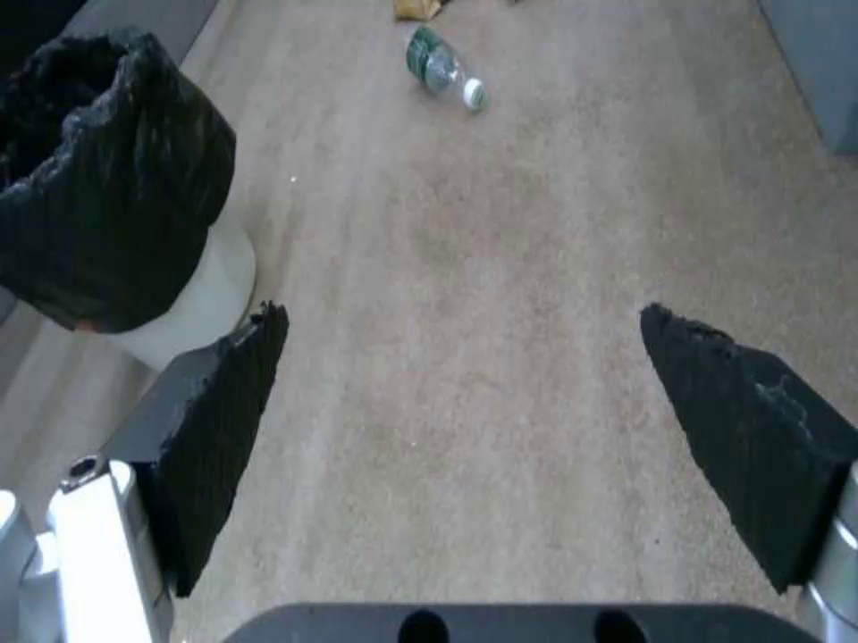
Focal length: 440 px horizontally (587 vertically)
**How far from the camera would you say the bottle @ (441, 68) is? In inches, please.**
~27.2 in

